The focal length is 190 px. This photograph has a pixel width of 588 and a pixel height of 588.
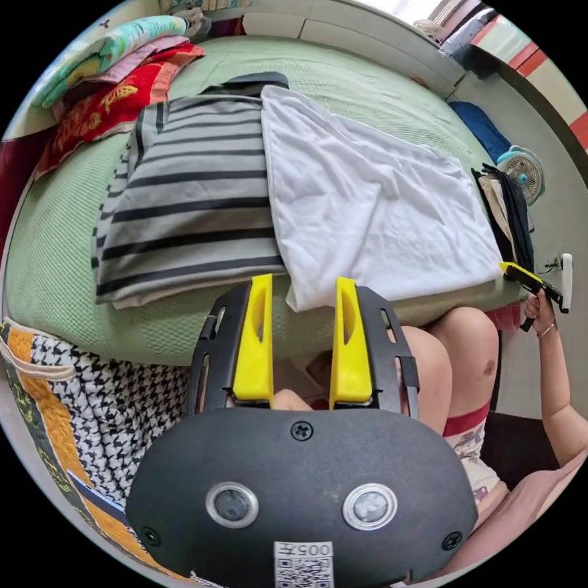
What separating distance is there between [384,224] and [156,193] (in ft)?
1.018

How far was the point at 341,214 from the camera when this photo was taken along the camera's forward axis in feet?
0.751

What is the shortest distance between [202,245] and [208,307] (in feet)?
0.236

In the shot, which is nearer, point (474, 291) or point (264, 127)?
point (264, 127)

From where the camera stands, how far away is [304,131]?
8.61 inches

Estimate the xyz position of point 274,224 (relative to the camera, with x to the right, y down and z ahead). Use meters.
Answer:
(-0.023, -0.079, 0.204)

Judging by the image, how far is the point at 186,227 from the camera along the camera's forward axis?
176mm

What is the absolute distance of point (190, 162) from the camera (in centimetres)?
16.4

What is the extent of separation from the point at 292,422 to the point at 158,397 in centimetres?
47.7

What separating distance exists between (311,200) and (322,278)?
9.9 cm

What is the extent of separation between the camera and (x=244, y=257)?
20.0 centimetres

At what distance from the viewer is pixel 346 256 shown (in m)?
0.216

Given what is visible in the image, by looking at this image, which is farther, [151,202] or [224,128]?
[224,128]

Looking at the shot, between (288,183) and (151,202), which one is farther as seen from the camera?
(288,183)

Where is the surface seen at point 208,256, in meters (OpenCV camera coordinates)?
(-0.094, -0.041, 0.192)

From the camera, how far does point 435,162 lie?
327mm

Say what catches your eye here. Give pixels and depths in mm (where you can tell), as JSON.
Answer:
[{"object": "green bed", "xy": [62, 243]}, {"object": "striped shirt", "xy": [189, 190], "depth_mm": 168}, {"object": "white t-shirt", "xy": [369, 204]}]

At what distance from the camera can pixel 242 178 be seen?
0.186 m
